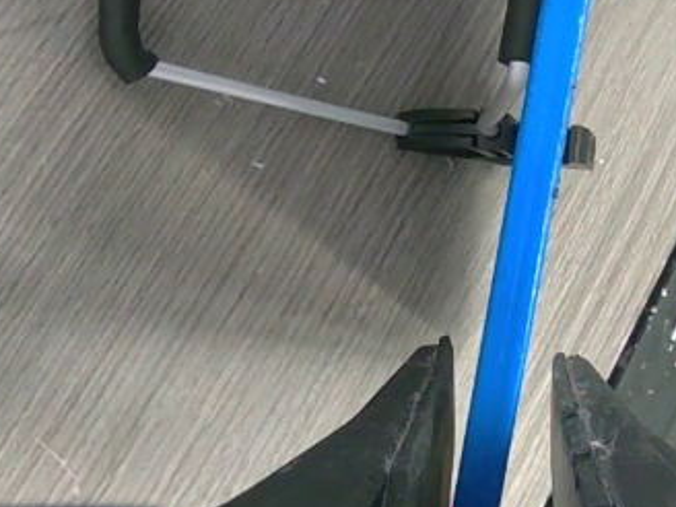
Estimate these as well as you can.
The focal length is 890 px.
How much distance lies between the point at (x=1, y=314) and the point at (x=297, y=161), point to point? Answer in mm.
95 millimeters or so.

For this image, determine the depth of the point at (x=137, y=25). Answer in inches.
Maybe 10.2 inches.

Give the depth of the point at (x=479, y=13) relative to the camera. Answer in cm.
I'd estimate 31.8 centimeters.

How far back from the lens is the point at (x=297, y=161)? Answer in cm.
Approximately 29.4 centimeters.

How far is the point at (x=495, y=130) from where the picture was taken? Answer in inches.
It's 12.0 inches away.

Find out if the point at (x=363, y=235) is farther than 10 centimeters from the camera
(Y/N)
Y

